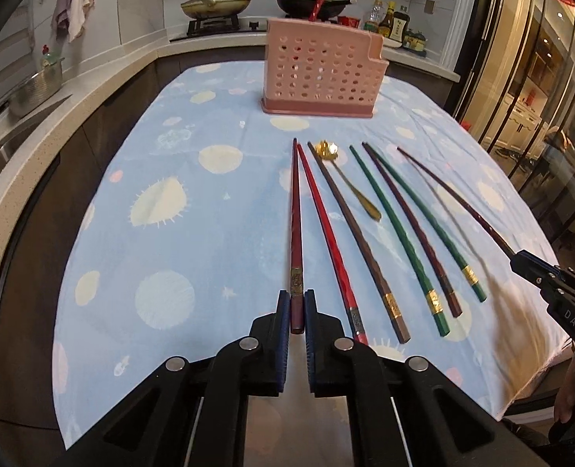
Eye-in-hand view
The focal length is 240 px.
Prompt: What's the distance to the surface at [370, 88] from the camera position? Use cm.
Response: approx. 31.3 centimeters

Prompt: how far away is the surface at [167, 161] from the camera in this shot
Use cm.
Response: approx. 24.5 centimeters

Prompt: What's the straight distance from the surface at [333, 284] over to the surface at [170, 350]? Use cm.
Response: approx. 12.7 centimeters

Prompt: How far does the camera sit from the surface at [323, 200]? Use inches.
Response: approx. 8.9 inches

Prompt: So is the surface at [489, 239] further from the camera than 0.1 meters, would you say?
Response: yes

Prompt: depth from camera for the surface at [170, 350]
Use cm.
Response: approx. 13.4 centimeters

